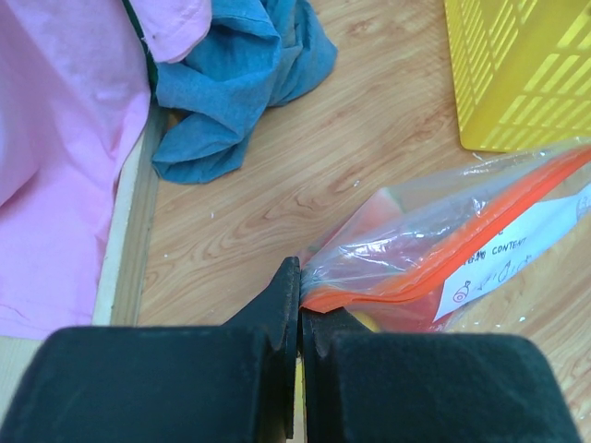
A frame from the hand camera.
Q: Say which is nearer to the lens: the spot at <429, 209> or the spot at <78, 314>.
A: the spot at <429, 209>
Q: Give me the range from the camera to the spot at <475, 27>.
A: about 382 millimetres
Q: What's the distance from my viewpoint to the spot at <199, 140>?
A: about 362 millimetres
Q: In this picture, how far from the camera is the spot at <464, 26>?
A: about 414 millimetres
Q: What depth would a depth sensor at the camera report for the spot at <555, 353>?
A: about 339 millimetres
